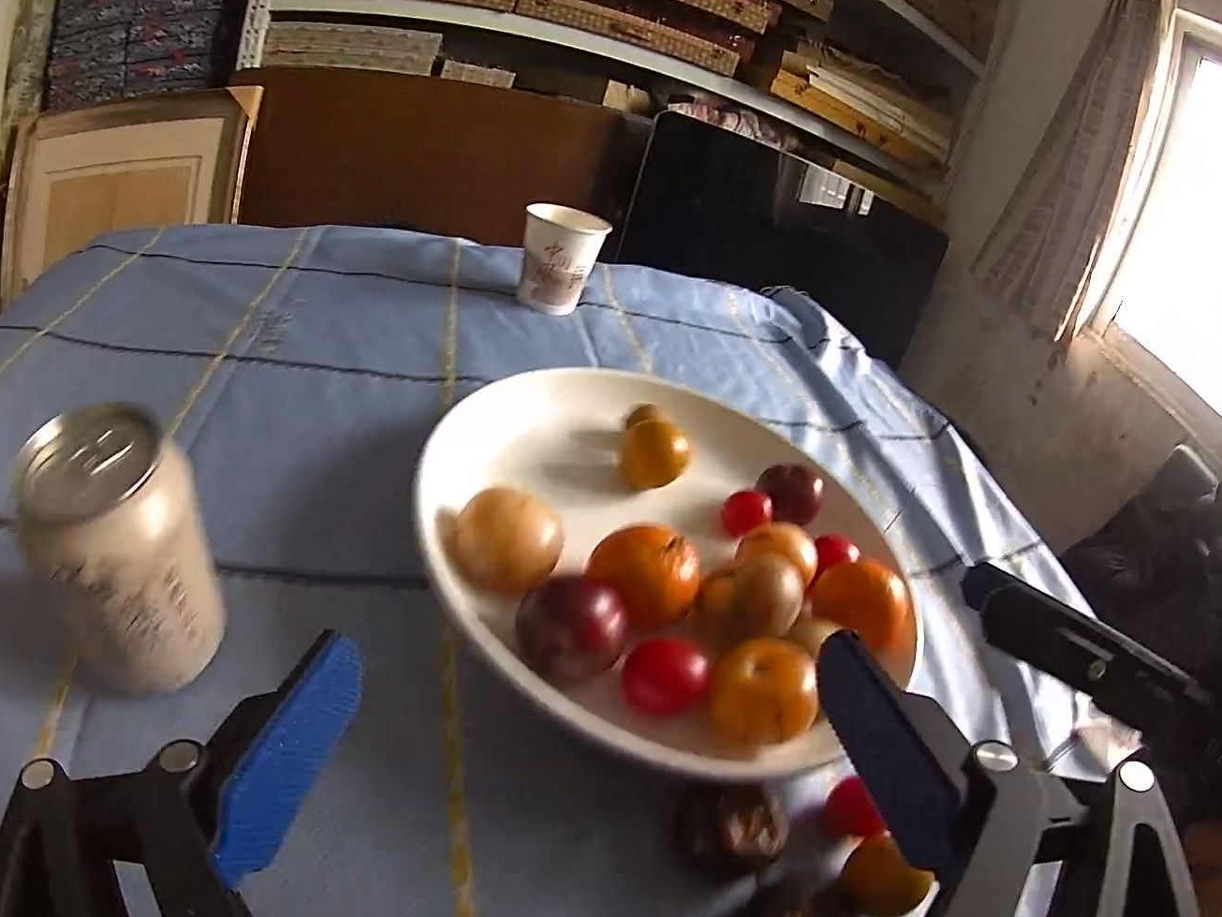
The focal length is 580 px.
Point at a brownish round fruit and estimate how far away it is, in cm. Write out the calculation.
Position in the image: (509, 535)
Endpoints: (455, 528), (559, 554)
Size in the image = √((559 - 455)² + (554 - 528)²) = 107 px
Actual size ≈ 4.3 cm
Depth = focal length · actual size / size in the image = 580 · 4.3 / 107 = 23.3 cm
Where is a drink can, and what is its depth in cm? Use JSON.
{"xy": [104, 489], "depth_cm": 11.6}
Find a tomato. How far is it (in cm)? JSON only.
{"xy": [666, 674], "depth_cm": 19.4}
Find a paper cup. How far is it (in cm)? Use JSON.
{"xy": [561, 239], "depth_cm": 44.0}
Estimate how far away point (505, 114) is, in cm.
105.1
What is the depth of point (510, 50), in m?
1.059
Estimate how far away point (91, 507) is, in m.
0.111
